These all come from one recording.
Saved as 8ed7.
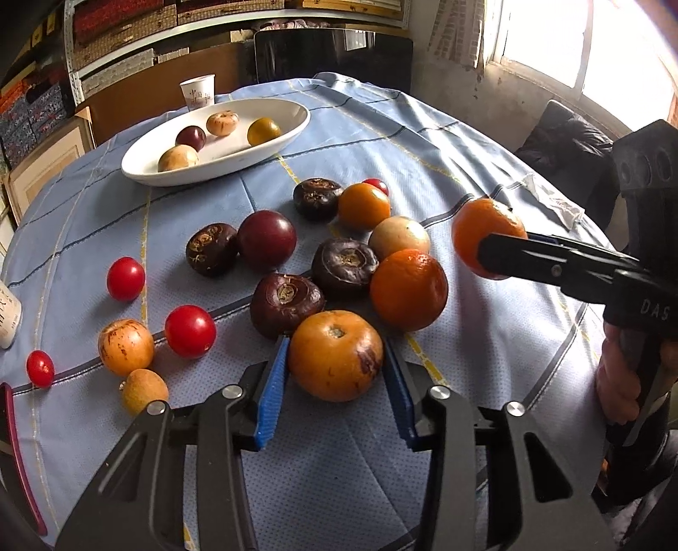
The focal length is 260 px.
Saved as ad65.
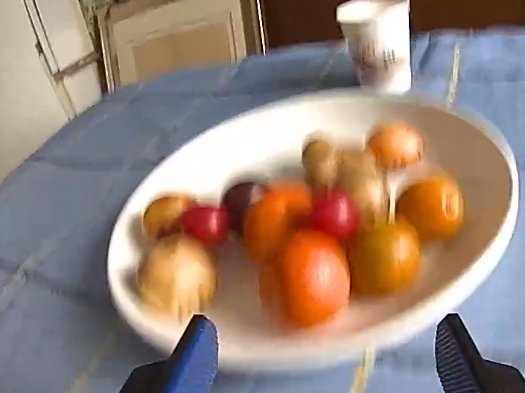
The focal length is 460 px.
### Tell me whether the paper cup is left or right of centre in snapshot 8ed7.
Left

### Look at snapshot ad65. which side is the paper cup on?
Right

